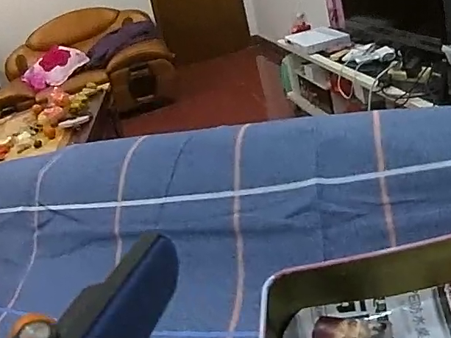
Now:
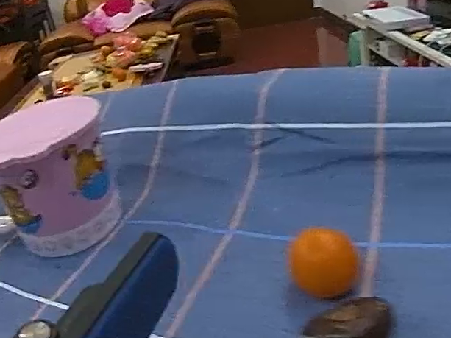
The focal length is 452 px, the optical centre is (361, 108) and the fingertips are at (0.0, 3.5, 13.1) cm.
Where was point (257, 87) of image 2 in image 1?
[38, 171]
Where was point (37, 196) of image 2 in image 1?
out of view
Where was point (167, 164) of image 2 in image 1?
out of view
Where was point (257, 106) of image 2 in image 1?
[35, 190]
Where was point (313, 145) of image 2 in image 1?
[71, 226]
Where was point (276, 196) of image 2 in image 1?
[42, 277]
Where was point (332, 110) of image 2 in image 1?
[89, 189]
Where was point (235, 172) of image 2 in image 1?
[22, 254]
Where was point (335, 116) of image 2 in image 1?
[90, 196]
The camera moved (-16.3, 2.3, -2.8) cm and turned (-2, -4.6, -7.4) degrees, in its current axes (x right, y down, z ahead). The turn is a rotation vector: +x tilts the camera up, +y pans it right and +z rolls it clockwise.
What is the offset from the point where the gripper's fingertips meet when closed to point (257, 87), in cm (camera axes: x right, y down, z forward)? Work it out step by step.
Match in image 1: (38, 171)
Lens distortion: too large to triangulate
Depth ≈ 34.8 cm
Right of the camera ≈ -8.2 cm
Down from the camera ≈ -1.6 cm
Offset = (right, down, depth) − fingertips = (-8.2, -1.6, 34.8) − (0.0, 3.5, 13.1) = (-8.2, -5.1, 21.7) cm
Is that point where the fingertips would close? no
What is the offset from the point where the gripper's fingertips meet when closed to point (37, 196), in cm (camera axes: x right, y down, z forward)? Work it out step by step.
Match in image 1: out of view, so can't triangulate
Depth ≈ 22.5 cm
Right of the camera ≈ -20.3 cm
Down from the camera ≈ 5.5 cm
Offset = (right, down, depth) − fingertips = (-20.3, 5.5, 22.5) − (0.0, 3.5, 13.1) = (-20.3, 2.0, 9.4) cm
Is that point where the fingertips would close? no
